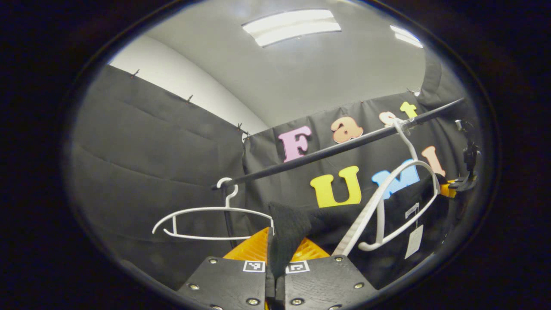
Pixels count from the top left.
how far is it point x=185, y=146 to point x=288, y=55
Answer in millimetres. Answer: 1986
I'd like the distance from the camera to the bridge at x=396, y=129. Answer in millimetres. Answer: Not visible.
